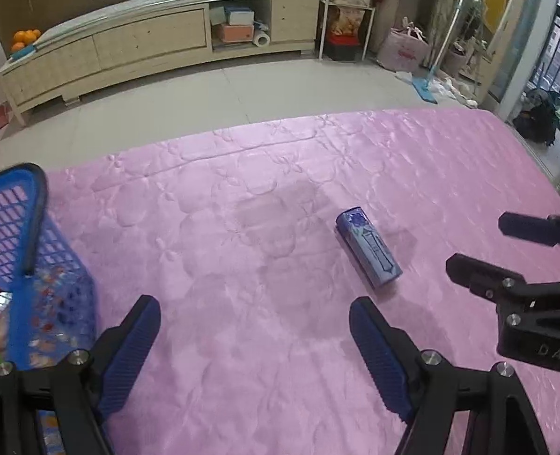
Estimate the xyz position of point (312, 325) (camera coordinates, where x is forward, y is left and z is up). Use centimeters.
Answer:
(23.2, -2.8, -8.2)

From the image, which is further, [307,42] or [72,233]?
[307,42]

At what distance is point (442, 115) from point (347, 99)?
881 mm

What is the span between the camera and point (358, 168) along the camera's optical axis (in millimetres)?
337

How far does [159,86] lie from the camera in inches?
46.62

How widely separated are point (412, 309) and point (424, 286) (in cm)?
2.9

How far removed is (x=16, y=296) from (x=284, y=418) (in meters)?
0.199

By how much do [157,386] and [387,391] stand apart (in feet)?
0.621

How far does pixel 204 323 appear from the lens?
0.224 metres

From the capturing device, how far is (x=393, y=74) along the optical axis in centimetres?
144.1

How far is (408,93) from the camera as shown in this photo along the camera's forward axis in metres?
1.336

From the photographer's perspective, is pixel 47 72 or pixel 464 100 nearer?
pixel 47 72

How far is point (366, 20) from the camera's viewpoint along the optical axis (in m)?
1.274

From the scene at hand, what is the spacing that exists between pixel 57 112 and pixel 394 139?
1.567 meters

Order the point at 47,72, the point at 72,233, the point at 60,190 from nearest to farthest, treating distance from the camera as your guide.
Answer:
the point at 72,233, the point at 60,190, the point at 47,72

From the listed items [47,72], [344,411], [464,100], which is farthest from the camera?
[464,100]

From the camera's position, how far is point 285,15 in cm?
118.8

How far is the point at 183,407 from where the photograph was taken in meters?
0.183

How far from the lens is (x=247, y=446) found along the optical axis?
0.171m

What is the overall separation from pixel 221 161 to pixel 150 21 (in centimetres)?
118.8

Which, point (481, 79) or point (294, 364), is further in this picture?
point (481, 79)

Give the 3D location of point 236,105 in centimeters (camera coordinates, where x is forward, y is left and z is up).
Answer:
(111.7, 17.6, 51.0)

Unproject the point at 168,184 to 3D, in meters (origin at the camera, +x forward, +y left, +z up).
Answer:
(0.301, 0.124, 0.048)
